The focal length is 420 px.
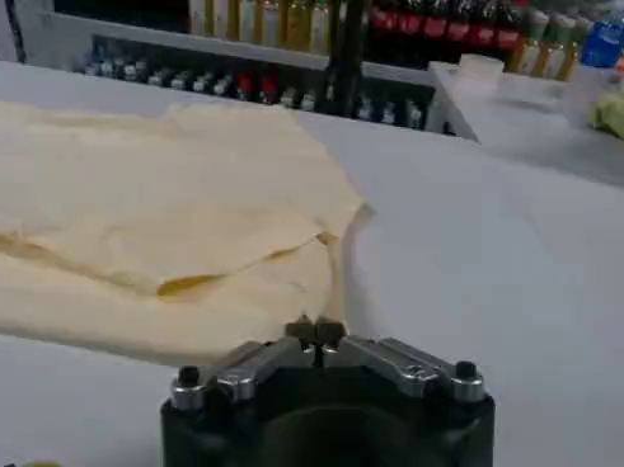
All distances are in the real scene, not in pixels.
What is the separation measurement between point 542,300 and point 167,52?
153.3 cm

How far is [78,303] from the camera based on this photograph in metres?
0.247

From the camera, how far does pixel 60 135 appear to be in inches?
17.00

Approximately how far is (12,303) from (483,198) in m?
0.429

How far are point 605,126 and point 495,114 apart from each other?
0.648 feet

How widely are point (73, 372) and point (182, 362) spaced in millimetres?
54

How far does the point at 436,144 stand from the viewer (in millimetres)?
574

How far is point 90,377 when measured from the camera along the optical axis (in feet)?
0.686

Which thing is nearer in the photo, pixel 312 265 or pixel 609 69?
pixel 312 265

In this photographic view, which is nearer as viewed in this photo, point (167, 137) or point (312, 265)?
point (312, 265)

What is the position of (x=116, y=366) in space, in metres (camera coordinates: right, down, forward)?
(-0.103, 0.070, 0.217)

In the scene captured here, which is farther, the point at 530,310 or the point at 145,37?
the point at 145,37

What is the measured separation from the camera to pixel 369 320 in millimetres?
274

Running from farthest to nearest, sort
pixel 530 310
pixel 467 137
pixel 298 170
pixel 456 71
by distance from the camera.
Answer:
pixel 456 71 → pixel 467 137 → pixel 298 170 → pixel 530 310

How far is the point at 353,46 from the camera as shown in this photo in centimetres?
116.5

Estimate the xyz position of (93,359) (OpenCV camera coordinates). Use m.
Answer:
(-0.116, 0.067, 0.218)

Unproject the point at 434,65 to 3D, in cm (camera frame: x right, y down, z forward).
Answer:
(30.7, -42.4, 107.1)

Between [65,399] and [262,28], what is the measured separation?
126.0 cm

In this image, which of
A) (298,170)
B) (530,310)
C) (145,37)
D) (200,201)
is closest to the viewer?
(530,310)

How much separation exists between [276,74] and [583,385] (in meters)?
1.354

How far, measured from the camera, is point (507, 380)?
0.250 meters

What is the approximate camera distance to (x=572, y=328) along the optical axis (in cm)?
30.0

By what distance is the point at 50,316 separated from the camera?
0.236 meters
